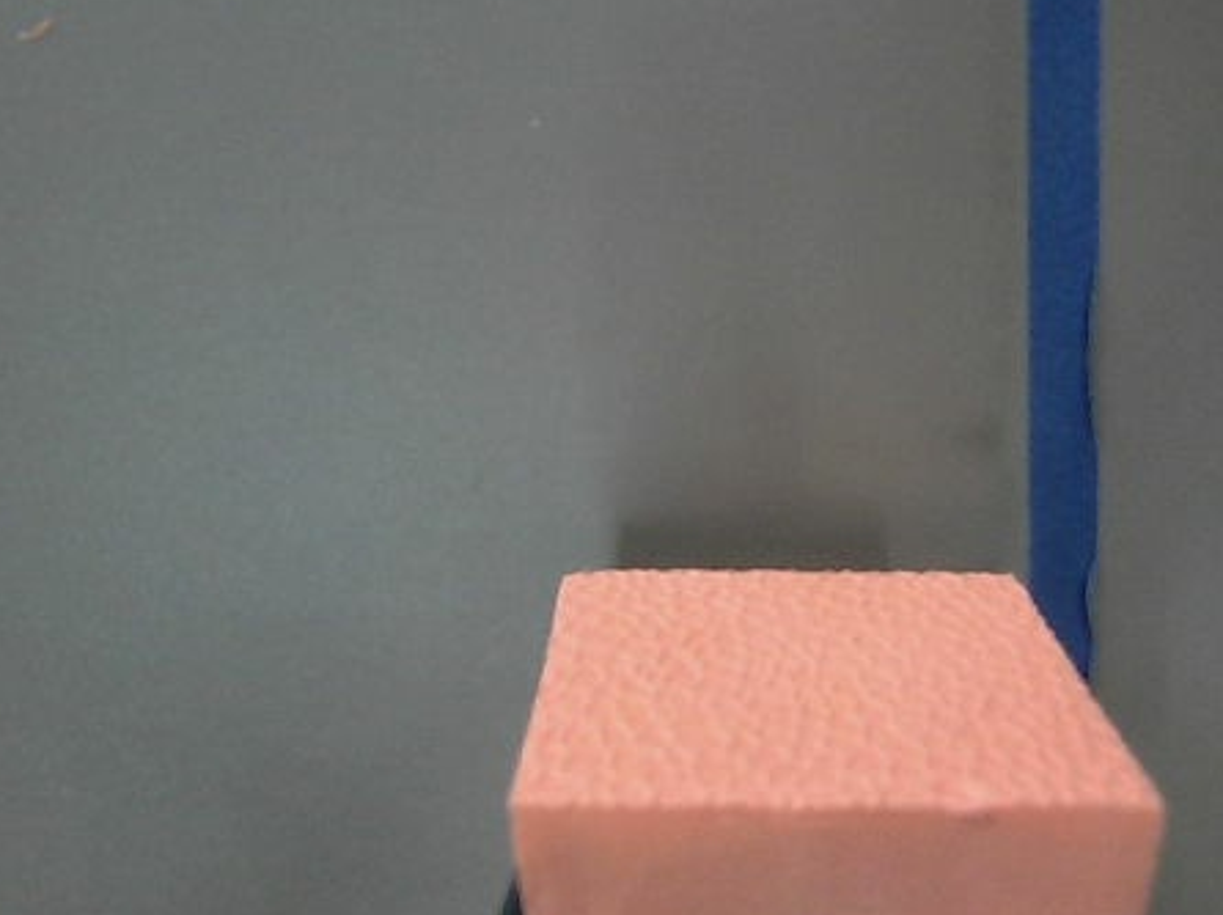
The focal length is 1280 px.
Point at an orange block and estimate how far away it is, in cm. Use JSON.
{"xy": [842, 825], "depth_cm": 11.5}
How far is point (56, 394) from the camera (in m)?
0.181
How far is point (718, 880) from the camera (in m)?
0.117
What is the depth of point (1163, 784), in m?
0.187
